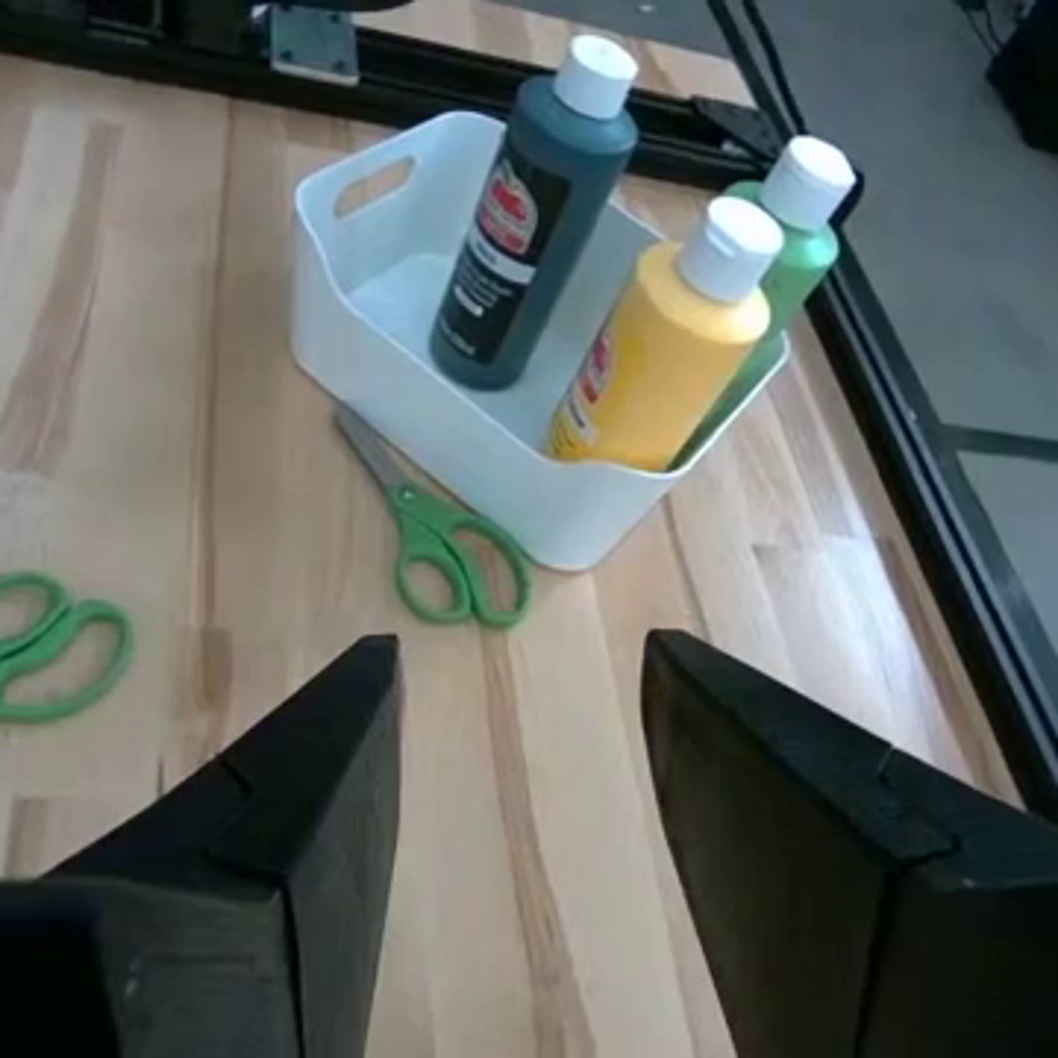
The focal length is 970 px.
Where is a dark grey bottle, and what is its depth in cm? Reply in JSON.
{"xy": [568, 142], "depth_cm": 35.6}
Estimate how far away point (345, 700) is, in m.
0.088
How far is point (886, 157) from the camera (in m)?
2.747
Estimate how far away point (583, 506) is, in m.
0.374
